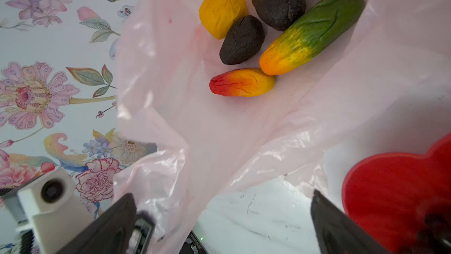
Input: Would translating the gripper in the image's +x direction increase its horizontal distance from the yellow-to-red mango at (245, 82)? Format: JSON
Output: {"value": false}
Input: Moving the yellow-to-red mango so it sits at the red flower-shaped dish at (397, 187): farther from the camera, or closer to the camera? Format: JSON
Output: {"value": "closer"}
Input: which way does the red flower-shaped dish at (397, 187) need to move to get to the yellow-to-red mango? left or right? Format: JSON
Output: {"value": "left"}
